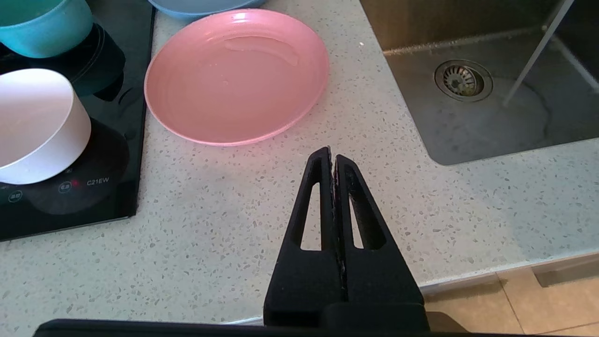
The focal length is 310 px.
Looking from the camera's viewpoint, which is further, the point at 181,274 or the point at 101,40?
the point at 101,40

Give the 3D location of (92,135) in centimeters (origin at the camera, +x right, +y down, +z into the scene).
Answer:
(-22.4, -4.0, 32.4)

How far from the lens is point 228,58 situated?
0.373 meters

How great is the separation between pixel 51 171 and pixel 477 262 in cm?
39.3

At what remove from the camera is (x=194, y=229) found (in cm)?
26.7

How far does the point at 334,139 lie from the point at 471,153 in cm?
14.7

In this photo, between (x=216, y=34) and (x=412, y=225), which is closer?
(x=412, y=225)

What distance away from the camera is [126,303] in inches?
9.51

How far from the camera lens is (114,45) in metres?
0.392

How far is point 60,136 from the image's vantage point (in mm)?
279

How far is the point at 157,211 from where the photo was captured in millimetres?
278

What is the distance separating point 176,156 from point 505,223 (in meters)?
0.306

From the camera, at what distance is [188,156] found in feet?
0.987

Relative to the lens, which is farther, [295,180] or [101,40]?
[101,40]

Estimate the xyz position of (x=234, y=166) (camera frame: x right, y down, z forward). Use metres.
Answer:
(-0.064, -0.005, 0.293)

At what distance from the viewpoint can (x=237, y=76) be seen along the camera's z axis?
0.358m

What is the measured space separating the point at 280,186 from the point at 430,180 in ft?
0.449

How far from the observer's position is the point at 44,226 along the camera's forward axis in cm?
27.5

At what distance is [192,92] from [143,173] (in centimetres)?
10.6

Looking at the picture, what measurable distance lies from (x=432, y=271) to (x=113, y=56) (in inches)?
17.07

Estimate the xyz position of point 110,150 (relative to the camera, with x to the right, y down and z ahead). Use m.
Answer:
(-0.197, -0.022, 0.311)
